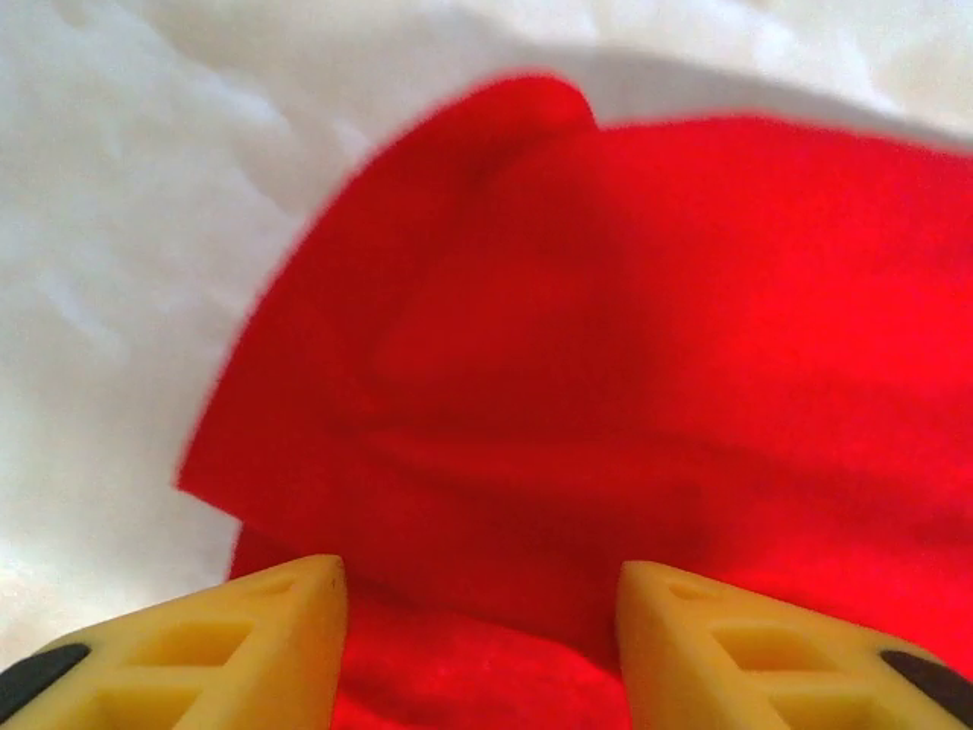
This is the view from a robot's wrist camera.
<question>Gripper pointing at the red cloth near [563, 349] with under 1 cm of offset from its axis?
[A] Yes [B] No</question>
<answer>[B]</answer>
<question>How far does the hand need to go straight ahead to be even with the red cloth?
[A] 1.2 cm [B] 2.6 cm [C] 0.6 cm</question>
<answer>[B]</answer>
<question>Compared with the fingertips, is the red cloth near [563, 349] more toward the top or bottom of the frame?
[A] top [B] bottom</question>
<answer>[A]</answer>
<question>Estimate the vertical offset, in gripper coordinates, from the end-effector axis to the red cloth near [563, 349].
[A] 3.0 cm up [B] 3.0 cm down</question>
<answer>[A]</answer>
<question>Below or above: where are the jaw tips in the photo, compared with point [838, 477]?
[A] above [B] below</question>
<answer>[B]</answer>
